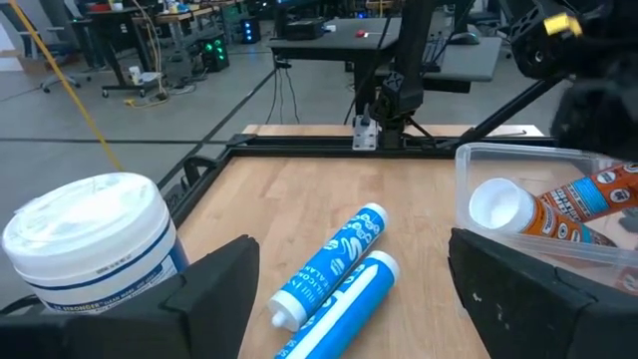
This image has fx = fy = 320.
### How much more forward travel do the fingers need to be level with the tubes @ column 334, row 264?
roughly 0.244 meters

